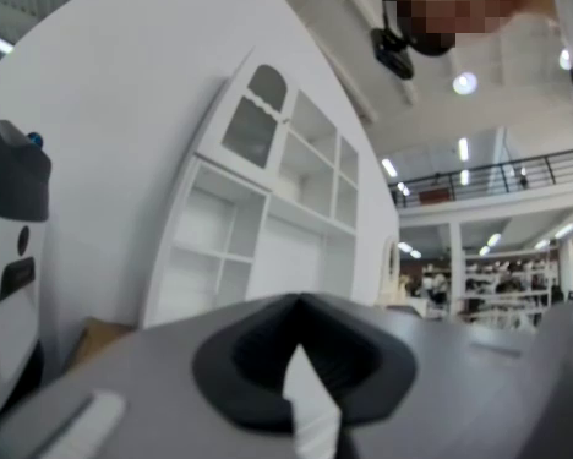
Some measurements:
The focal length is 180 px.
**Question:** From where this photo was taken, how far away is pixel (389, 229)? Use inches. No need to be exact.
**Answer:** 92 inches

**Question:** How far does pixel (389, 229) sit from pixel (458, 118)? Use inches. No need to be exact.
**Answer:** 194 inches

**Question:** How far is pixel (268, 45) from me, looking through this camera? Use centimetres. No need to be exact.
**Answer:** 94 centimetres

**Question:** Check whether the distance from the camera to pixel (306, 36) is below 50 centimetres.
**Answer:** no

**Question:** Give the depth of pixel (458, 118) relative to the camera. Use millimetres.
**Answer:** 3489 millimetres

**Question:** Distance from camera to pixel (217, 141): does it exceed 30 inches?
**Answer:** no

